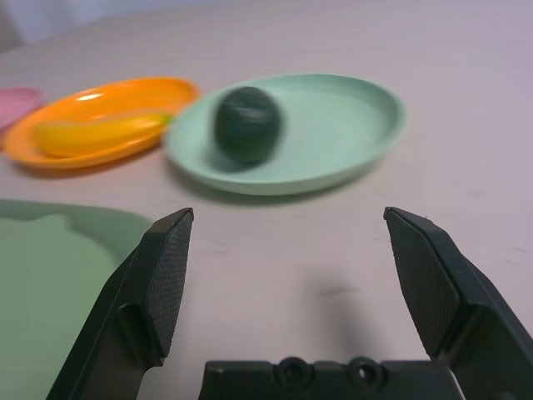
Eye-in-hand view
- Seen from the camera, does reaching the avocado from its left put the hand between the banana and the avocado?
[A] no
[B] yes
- B
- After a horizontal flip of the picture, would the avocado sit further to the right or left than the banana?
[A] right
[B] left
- B
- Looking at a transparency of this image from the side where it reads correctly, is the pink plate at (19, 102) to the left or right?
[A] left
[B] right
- A
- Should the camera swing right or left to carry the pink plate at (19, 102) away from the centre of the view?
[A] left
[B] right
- B
